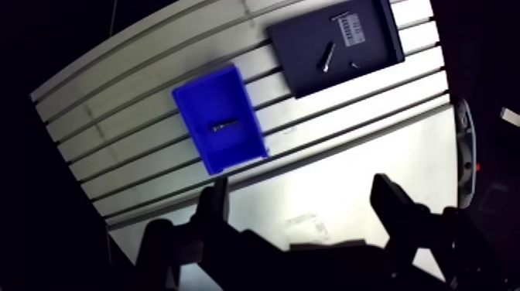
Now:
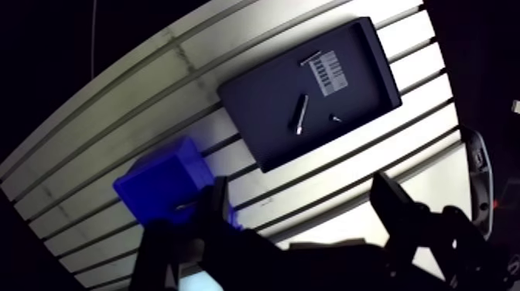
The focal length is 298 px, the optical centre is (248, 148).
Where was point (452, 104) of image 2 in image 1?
[443, 72]
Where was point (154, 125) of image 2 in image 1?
[208, 53]
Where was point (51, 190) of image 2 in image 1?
[92, 109]
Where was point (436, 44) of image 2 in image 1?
[433, 22]
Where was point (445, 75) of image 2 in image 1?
[439, 47]
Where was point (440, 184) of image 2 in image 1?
[432, 137]
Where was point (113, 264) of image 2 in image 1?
[137, 187]
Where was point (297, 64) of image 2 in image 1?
[329, 19]
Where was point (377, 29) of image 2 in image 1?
[391, 3]
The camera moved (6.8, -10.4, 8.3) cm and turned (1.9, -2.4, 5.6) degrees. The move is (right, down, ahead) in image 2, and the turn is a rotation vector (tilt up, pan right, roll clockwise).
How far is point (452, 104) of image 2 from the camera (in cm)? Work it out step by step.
Same point in image 1: (443, 72)
Lens distortion: too large to triangulate
Depth ≈ 37.8 cm
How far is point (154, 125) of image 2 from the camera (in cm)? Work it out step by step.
Same point in image 1: (208, 53)
Lens distortion: small
Corrected for the turn = (208, 53) rotated by (-1.9, 2.4, -5.6) degrees = (213, 68)
Disparity in x = 213 - 154 = 59 px
Pixels from centre = 213 - 248 = -35 px
Depth = (focal length × move right - pixels from centre × move ahead) / disparity = (298 × 6.8 - (-35) × 8.3) / 59 = (2026.4 - (-290.5)) / 59 = 2316.9 / 59 = 39.3 cm
